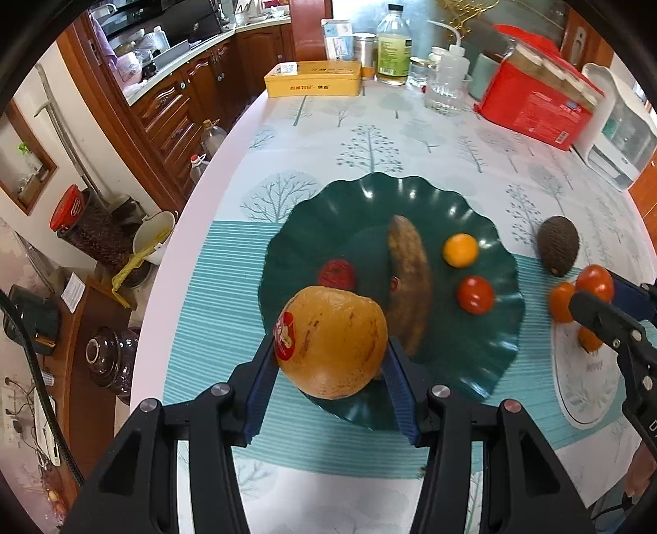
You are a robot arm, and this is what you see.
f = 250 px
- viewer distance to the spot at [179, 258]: 253 mm
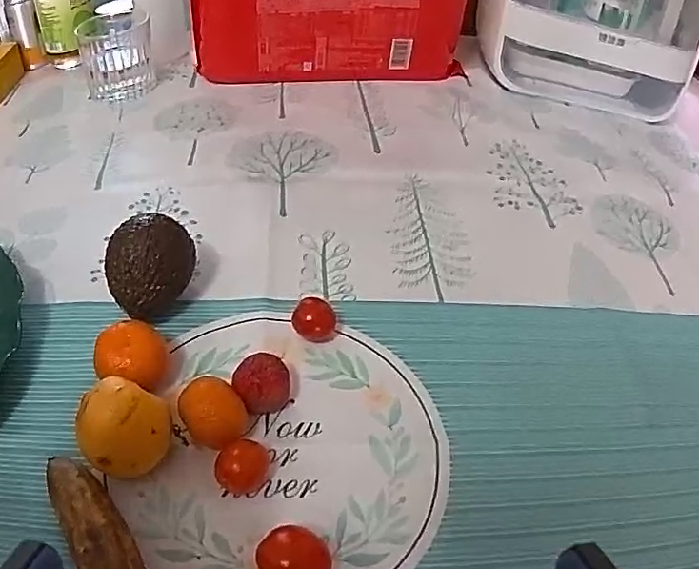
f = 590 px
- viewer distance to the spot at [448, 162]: 527 mm
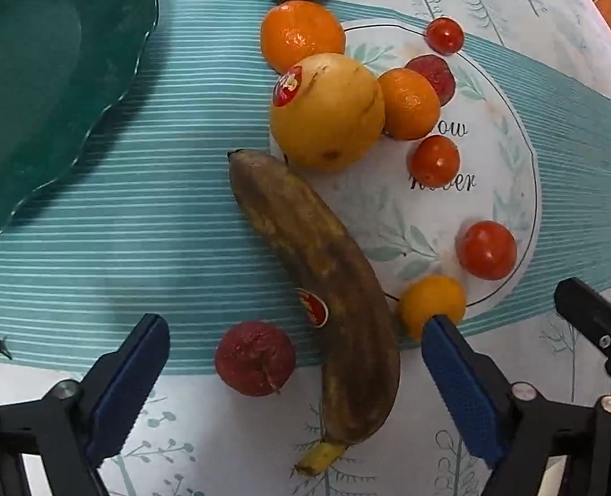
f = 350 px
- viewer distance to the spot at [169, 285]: 150 mm
